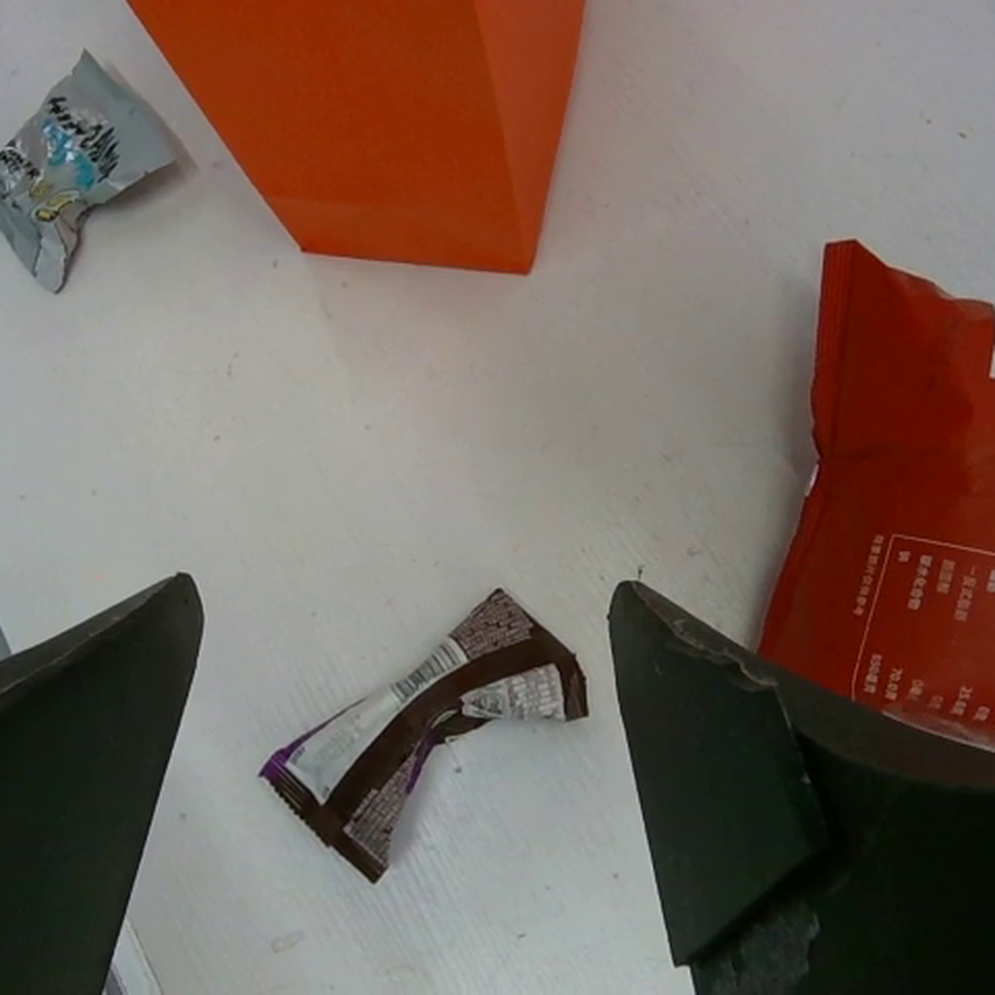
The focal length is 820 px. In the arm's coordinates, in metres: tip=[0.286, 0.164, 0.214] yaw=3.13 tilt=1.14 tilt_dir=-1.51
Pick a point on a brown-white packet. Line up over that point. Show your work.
Brown-white packet: at (347, 776)
Spot straight below the gripper: (484, 658)
Gap right in the picture ≈ -0.051 m
Gap up in the picture ≈ -0.045 m
Picture right, in the arm's axes = (cos(yaw), sin(yaw)) = (cos(3.13), sin(3.13)) = (-1.000, 0.012)
Picture up, in the arm's axes = (-sin(yaw), cos(yaw)) = (-0.012, -1.000)
Move = gap right · picture right + gap up · picture up = -0.051 · (-1.000, 0.012) + (-0.045) · (-0.012, -1.000) = (0.052, 0.044) m
Target = tip + move = (0.286, 0.164) + (0.052, 0.044) = (0.338, 0.208) m
Length of the move = √(0.052² + 0.044²) = 0.068 m
Lined up before the move (within 0.02 m)? 0.068 ≥ 0.02, so no
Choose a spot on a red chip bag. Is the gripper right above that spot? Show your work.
Red chip bag: at (937, 595)
Spot straight below the gripper: (484, 658)
Gap right in the picture ≈ 0.144 m
Gap up in the picture ≈ 0.016 m
Picture right, in the arm's axes = (cos(yaw), sin(yaw)) = (cos(3.13), sin(3.13)) = (-1.000, 0.012)
Picture up, in the arm's axes = (-sin(yaw), cos(yaw)) = (-0.012, -1.000)
Move = gap right · picture right + gap up · picture up = 0.144 · (-1.000, 0.012) + 0.016 · (-0.012, -1.000) = (-0.144, -0.014) m
Target = tip + move = (0.286, 0.164) + (-0.144, -0.014) = (0.142, 0.150) m
Length of the move = √((-0.144)² + (-0.014)²) = 0.145 m
Lined up (within 0.02 m)? 0.145 ≥ 0.02, so no
